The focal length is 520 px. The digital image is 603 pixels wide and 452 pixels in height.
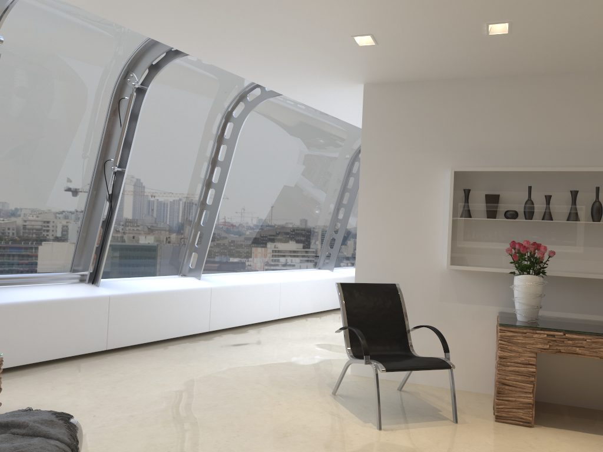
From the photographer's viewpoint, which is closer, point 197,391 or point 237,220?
point 197,391

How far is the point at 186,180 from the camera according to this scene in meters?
6.58

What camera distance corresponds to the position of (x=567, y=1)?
3276 millimetres

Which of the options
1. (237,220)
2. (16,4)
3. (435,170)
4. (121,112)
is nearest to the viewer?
(16,4)

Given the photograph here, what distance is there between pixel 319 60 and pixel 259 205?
11.8 feet

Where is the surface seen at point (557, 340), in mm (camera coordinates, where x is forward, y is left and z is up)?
(3862, -1892, -847)

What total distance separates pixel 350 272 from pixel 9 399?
6994 millimetres

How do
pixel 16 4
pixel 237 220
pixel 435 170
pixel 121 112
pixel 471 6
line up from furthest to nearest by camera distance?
pixel 237 220 → pixel 121 112 → pixel 435 170 → pixel 16 4 → pixel 471 6

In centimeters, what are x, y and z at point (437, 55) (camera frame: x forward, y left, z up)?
(433, -112, 142)

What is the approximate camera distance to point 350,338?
4.36m

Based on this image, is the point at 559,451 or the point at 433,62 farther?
the point at 433,62

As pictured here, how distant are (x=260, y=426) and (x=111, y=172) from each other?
123 inches

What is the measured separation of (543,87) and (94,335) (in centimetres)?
494

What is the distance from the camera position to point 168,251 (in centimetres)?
671

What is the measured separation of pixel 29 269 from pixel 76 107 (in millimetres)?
1699

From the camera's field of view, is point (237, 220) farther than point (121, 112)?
Yes

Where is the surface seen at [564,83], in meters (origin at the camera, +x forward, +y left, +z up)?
(4.60, -2.32, 1.26)

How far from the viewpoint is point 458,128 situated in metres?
4.90

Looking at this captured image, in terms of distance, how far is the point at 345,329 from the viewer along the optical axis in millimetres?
4376

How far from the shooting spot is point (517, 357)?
395 cm

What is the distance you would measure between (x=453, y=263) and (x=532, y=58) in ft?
6.04

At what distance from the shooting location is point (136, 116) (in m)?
5.36

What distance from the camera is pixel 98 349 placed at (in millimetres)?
5400
